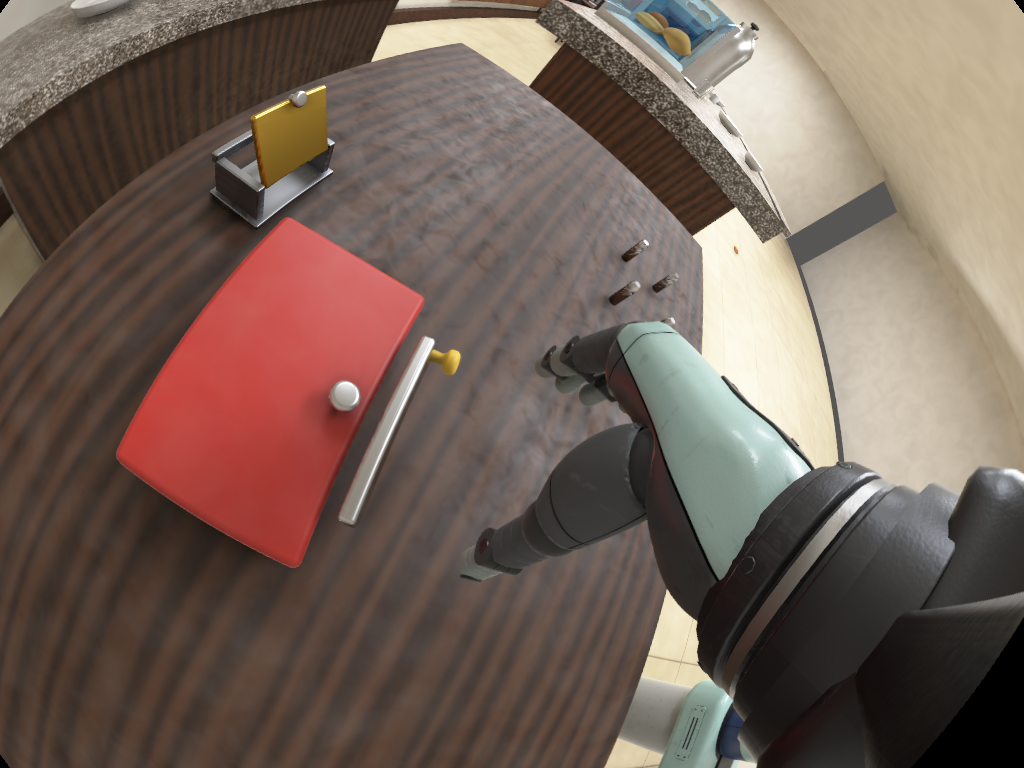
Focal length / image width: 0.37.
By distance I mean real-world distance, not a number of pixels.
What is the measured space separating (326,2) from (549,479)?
4.948 feet

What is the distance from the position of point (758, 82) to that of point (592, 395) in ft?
29.969

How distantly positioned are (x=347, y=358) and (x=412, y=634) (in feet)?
0.735

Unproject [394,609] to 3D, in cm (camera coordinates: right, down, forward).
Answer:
(-9.4, 18.0, 25.8)

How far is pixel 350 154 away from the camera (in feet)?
1.233

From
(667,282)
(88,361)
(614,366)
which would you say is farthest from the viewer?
(667,282)

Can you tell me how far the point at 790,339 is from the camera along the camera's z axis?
4.090 m

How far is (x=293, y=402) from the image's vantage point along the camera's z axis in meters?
0.212

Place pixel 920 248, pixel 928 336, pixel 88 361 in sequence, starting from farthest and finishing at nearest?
pixel 920 248 → pixel 928 336 → pixel 88 361

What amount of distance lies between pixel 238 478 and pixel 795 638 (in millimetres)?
249

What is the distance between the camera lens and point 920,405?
3585mm

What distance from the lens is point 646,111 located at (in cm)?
106.9

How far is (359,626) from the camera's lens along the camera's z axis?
0.238 metres

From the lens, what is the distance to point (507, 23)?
10.239 feet

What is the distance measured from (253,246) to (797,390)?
4.878 m

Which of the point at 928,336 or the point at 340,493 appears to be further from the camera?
the point at 928,336

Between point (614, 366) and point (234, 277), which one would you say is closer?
point (614, 366)

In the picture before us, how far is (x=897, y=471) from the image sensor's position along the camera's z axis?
3.560 metres

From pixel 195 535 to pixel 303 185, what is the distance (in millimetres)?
346

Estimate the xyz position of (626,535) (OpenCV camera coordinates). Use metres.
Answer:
(0.135, 0.178, 0.410)

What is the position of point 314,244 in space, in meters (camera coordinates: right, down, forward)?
(-0.151, -0.107, 0.251)

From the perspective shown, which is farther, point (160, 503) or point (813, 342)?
point (813, 342)

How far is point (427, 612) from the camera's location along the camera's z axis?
0.271 meters
